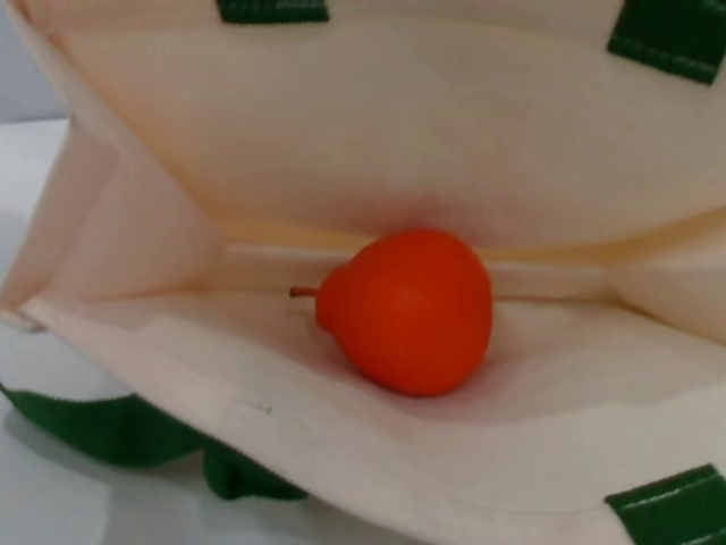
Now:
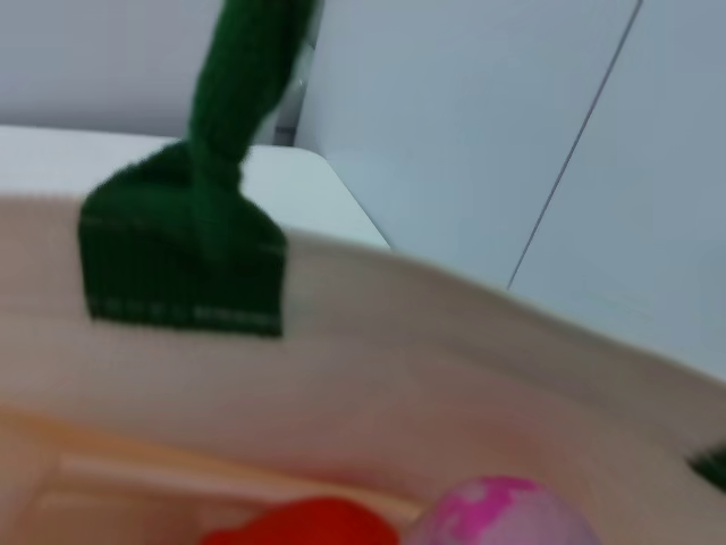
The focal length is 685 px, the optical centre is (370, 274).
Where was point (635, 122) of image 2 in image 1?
out of view
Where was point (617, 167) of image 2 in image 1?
out of view
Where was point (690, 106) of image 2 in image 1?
out of view
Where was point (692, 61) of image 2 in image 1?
out of view
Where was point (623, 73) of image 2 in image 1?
out of view
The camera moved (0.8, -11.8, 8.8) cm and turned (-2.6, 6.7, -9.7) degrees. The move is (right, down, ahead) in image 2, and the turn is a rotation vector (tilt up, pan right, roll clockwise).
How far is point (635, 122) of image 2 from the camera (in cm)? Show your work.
Same point in image 1: out of view, so can't triangulate
Depth by eye ≈ 36.3 cm
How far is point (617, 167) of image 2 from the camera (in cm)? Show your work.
Same point in image 1: out of view, so can't triangulate
Depth by eye ≈ 37.3 cm
